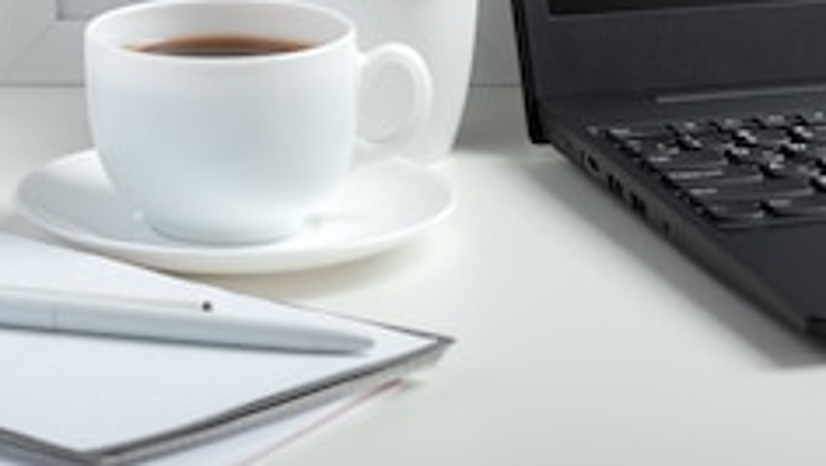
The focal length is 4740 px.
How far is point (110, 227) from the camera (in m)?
1.338
